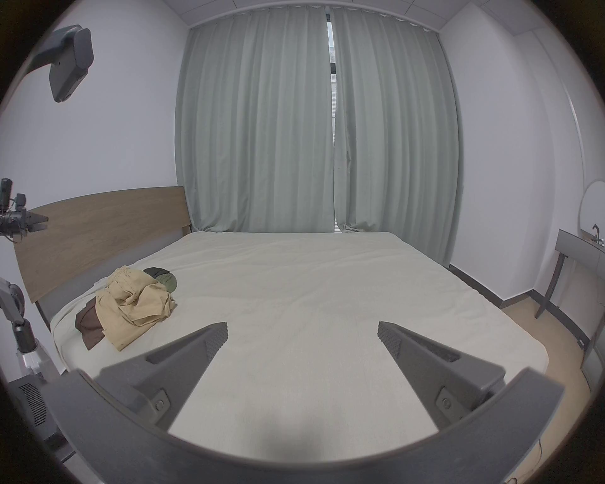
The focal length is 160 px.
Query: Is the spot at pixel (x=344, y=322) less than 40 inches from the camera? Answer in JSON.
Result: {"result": true}
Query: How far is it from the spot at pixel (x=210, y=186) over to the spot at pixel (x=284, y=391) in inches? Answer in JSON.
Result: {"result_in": 64.5}
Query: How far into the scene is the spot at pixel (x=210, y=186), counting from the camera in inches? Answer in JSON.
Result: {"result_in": 54.7}
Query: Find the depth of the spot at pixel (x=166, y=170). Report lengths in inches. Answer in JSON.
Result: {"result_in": 46.4}
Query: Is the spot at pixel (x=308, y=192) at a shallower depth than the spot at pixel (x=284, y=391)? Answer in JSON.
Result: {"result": false}
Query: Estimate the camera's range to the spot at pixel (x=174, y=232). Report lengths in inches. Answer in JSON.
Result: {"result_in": 49.3}
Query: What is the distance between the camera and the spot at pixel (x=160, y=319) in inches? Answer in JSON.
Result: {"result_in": 16.4}
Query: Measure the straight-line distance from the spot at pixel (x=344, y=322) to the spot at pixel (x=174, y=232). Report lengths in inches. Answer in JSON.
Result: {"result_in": 61.1}
